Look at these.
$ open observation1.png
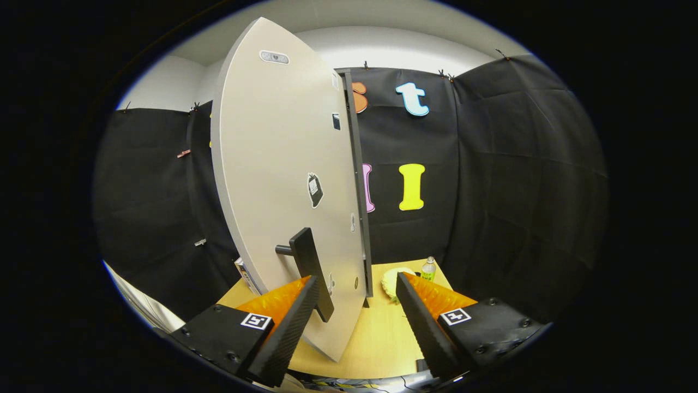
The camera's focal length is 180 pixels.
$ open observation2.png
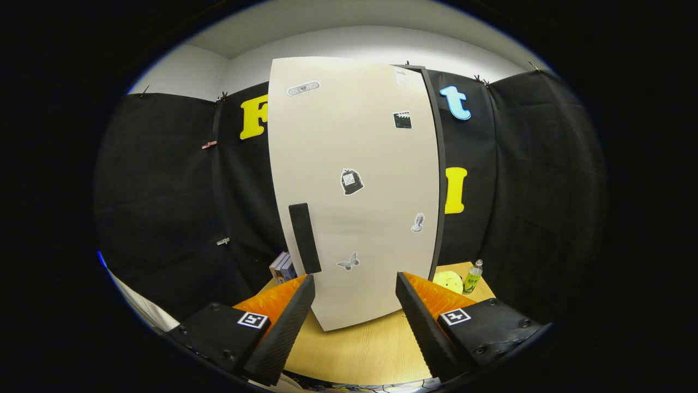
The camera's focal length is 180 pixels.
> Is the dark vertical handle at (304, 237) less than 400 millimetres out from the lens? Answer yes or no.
Yes.
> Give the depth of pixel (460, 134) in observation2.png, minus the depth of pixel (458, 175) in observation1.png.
-148 millimetres.
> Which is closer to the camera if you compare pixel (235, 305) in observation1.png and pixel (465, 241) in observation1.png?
Pixel (235, 305) in observation1.png.
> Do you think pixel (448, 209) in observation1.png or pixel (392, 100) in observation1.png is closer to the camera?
Pixel (392, 100) in observation1.png.
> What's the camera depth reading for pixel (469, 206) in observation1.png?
944 millimetres.
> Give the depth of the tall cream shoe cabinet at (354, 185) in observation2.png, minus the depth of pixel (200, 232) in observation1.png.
-572 millimetres.
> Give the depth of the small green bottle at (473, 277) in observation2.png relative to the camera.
560 millimetres.
